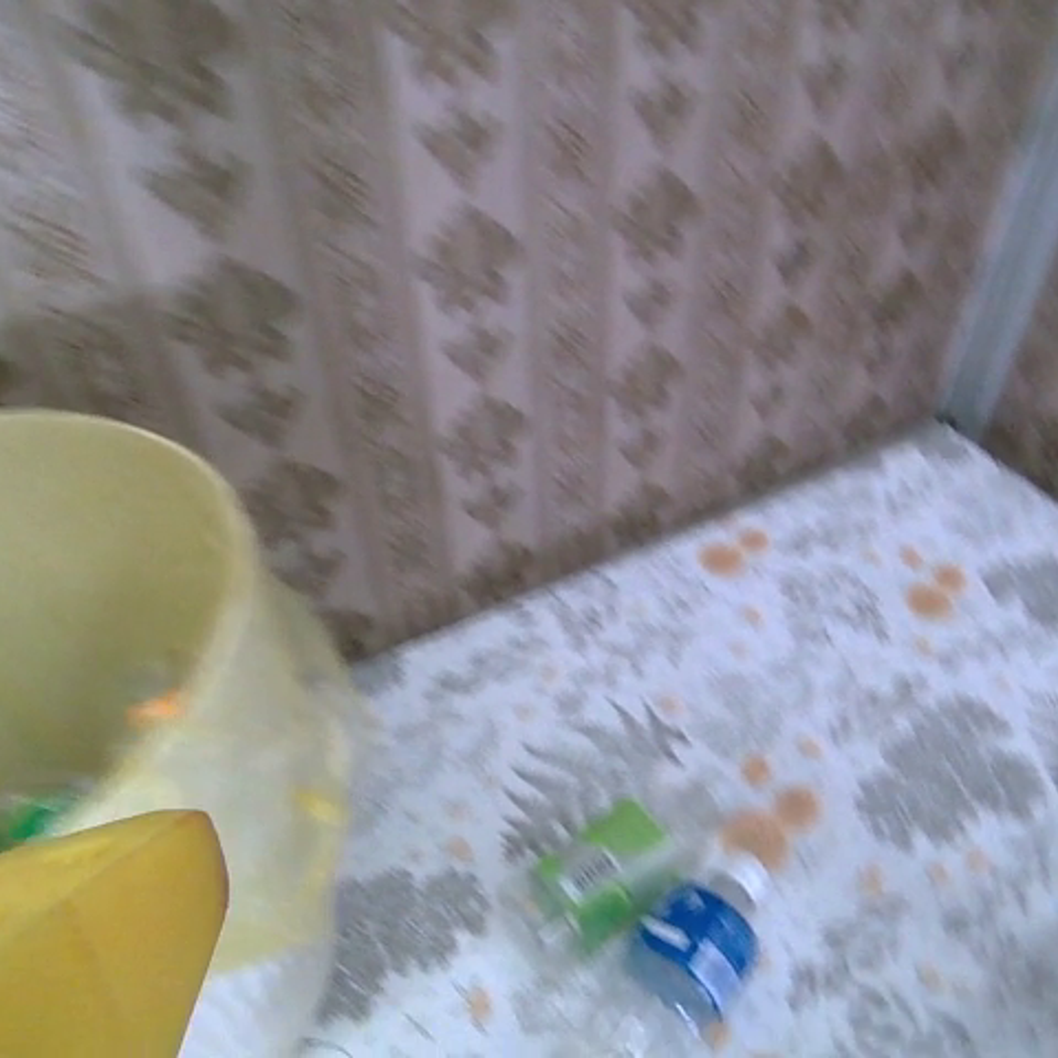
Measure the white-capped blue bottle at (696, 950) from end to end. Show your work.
True span ≈ 9.3 cm
Edge pixels: (658, 997), (764, 870)
Apparent span = √((764 − 658)² + (997 − 870)²) = 165 px
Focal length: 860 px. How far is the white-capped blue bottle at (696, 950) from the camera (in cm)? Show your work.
Distance from the camera = focal length × true span ÷ apparent span = 860 × 9.3 ÷ 165 = 48.5 cm
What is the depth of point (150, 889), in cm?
8.3
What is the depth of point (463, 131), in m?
0.479
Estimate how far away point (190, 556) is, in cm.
41.1
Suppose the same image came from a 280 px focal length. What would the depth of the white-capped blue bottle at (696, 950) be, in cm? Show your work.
Distance from the camera = focal length × true span ÷ apparent span = 280 × 9.3 ÷ 165 = 15.8 cm
